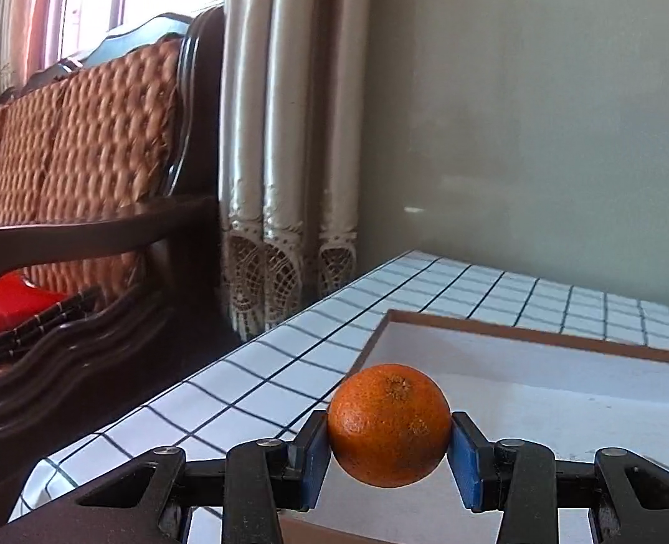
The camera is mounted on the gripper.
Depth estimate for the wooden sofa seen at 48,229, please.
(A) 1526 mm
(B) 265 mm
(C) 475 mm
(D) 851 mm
C
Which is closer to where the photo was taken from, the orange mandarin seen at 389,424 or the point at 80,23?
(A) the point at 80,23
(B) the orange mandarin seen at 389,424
B
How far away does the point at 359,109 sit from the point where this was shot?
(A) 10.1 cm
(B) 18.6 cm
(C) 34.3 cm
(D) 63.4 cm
D
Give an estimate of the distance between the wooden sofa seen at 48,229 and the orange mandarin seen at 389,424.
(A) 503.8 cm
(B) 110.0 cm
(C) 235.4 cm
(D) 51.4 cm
D
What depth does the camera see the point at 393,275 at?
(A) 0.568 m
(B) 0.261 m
A
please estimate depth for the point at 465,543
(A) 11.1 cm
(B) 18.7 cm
B
